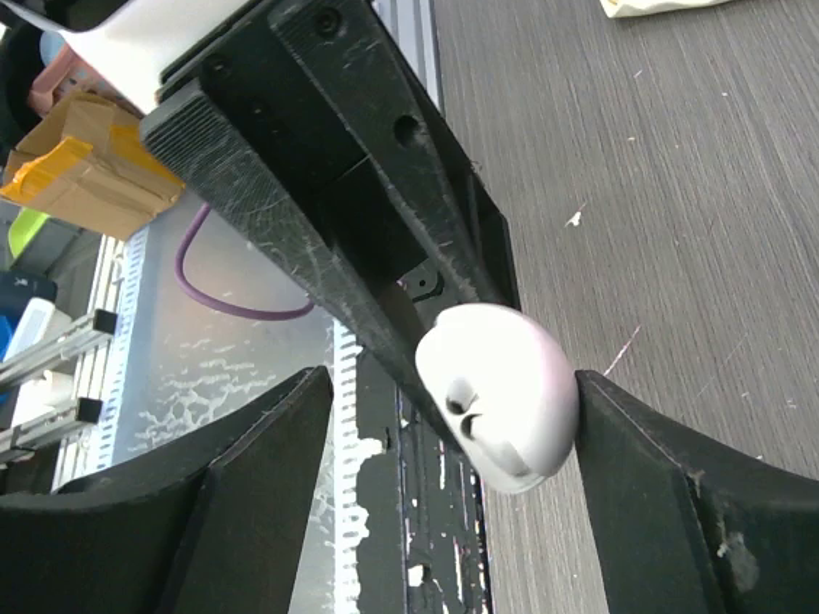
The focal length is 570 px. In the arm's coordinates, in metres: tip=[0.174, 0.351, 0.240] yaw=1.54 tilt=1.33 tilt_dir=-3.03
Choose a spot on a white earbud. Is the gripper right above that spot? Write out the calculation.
White earbud: at (495, 370)
Where the gripper would land: (448, 379)
Gap right in the picture ≈ 0.020 m
Gap up in the picture ≈ -0.004 m
Picture right, in the arm's axes = (cos(yaw), sin(yaw)) = (cos(1.54), sin(1.54)) = (0.031, 1.000)
Picture up, in the arm's axes = (-sin(yaw), cos(yaw)) = (-1.000, 0.031)
Move = gap right · picture right + gap up · picture up = 0.020 · (0.031, 1.000) + (-0.004) · (-1.000, 0.031) = (0.005, 0.020) m
New position = tip + move = (0.174, 0.351) + (0.005, 0.020) = (0.179, 0.371) m
Distance to move = √(0.005² + 0.020²) = 0.021 m
Lined up (within 0.02 m)? 0.021 ≥ 0.02, so no
